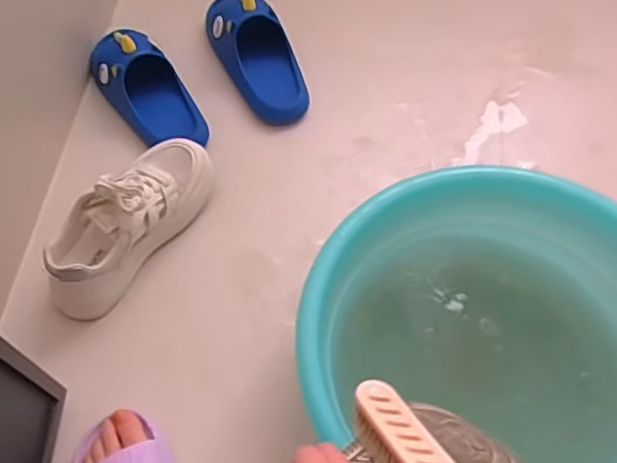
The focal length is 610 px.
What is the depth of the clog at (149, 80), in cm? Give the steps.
Opposite edges: (116, 29), (204, 146)
True span across the line of sight ≈ 20.0 cm
Span in pixels = √((204 − 116)² + (146 − 29)²) = 146 px
Distance = focal length × true span / span in pixels = 610 × 20.0 / 146 = 83.6 cm
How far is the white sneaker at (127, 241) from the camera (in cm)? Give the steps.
Opposite edges: (199, 145), (53, 305)
True span across the line of sight ≈ 25.3 cm
Span in pixels = √((199 − 53)² + (305 − 145)²) = 217 px
Distance = focal length × true span / span in pixels = 610 × 25.3 / 217 = 71.1 cm
